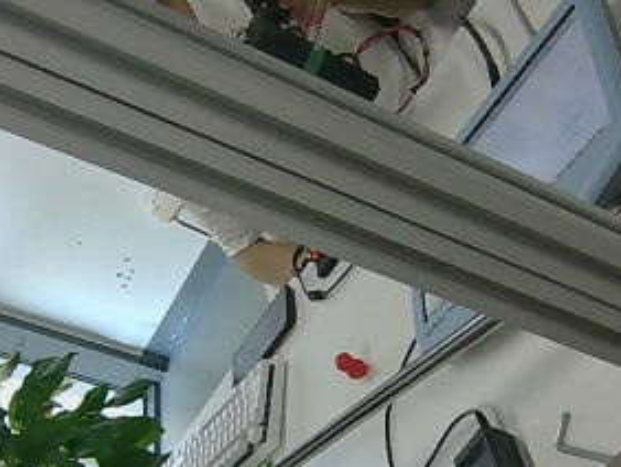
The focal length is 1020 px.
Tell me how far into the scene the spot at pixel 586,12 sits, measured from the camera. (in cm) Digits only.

87.4

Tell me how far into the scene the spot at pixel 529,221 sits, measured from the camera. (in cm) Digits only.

44.6

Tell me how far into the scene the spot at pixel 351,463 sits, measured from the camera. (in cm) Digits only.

102.9

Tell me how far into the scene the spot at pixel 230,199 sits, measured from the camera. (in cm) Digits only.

42.2

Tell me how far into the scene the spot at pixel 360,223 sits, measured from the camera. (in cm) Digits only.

43.6

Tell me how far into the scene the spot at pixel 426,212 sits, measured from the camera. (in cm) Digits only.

43.6

